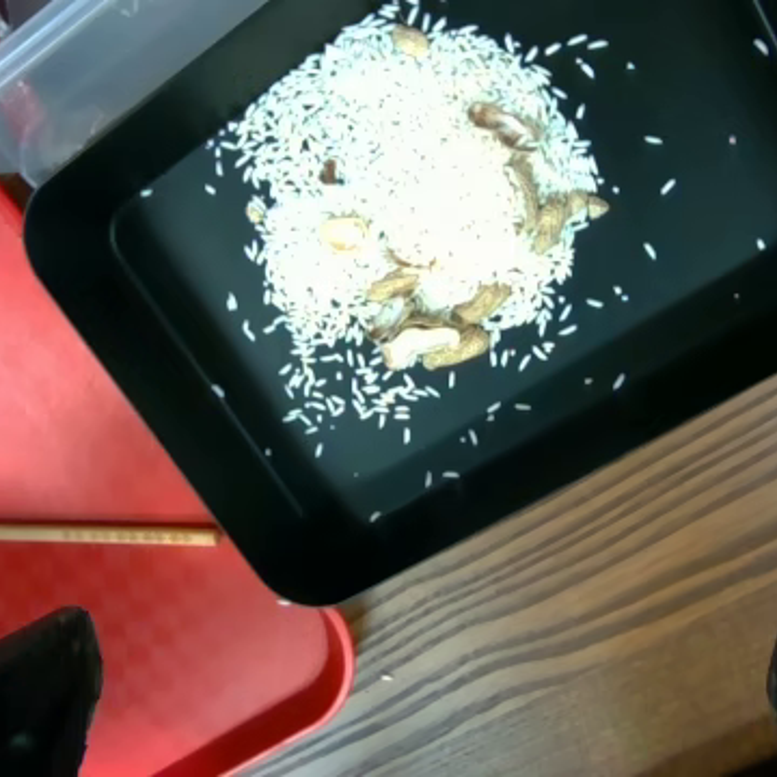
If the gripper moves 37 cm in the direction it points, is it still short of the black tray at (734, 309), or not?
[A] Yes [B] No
B
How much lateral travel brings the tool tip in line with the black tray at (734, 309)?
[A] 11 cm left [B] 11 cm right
B
